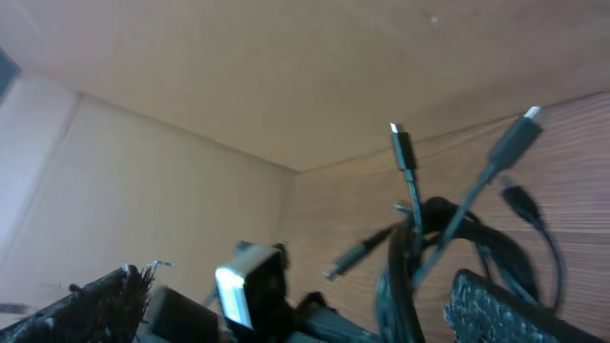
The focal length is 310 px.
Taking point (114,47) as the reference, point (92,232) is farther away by 29.4 cm.
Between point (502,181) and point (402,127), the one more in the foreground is point (502,181).
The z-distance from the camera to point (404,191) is 58.0 cm.
